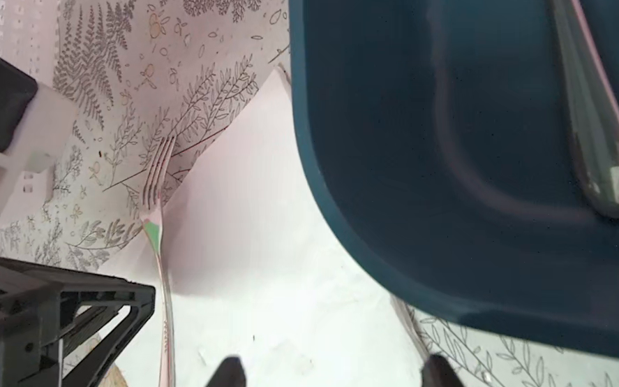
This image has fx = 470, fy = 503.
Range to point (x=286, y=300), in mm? 223 millimeters
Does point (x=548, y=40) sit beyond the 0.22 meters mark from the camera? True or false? False
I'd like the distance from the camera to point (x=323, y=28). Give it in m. 0.129 meters
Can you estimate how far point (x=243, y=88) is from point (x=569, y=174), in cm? 15.9 centimeters
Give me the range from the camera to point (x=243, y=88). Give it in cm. 24.0 centimeters
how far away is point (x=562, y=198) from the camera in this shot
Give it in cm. 14.0 centimeters
